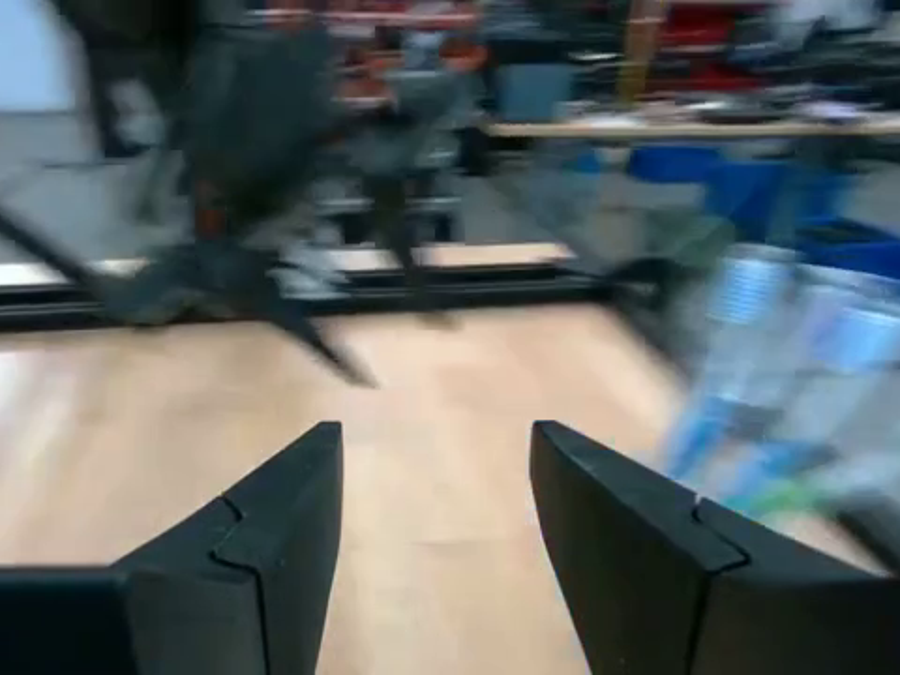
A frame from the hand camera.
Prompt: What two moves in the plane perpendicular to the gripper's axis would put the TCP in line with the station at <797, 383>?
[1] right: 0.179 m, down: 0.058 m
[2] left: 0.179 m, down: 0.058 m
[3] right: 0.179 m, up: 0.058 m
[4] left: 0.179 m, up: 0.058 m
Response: [1]

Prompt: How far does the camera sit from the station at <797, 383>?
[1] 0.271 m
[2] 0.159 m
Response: [1]

